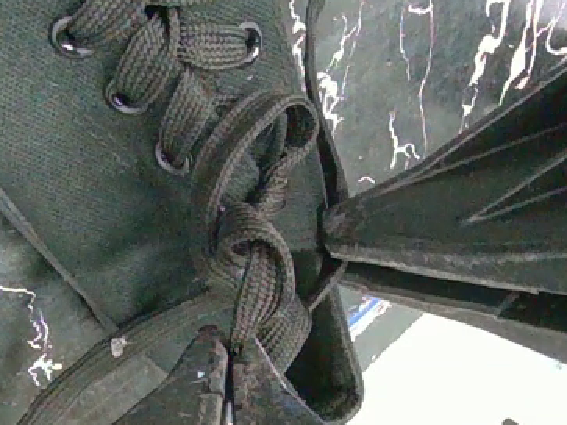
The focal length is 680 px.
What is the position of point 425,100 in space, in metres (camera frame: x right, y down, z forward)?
(0.065, -0.051, 0.319)

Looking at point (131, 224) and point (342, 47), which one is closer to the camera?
point (131, 224)

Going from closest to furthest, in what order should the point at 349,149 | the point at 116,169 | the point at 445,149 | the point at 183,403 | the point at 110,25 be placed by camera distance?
the point at 183,403, the point at 110,25, the point at 116,169, the point at 445,149, the point at 349,149

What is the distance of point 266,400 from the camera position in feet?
0.316

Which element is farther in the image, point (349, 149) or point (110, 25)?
point (349, 149)

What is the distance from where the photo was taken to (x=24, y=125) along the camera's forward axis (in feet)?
0.443

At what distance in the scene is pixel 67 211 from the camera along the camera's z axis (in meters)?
0.152

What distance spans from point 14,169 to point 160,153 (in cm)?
3.1

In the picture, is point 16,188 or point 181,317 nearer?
point 16,188

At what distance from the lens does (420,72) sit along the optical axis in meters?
0.305

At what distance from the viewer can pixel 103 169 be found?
5.94 inches

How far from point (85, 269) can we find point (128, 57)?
60mm

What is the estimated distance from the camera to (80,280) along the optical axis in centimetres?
16.7

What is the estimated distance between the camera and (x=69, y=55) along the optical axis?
0.130 metres

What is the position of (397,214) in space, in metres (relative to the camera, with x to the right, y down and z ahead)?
(0.028, 0.001, 0.169)

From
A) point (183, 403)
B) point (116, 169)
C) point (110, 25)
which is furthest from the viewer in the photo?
point (116, 169)

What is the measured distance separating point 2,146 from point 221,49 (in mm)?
49

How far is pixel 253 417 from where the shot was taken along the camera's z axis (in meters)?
0.090

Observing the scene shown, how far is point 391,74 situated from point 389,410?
0.278 m

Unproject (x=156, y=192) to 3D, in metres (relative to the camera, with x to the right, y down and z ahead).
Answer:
(-0.030, -0.005, 0.159)

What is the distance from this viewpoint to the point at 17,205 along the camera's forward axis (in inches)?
5.73

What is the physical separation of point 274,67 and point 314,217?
4.0cm
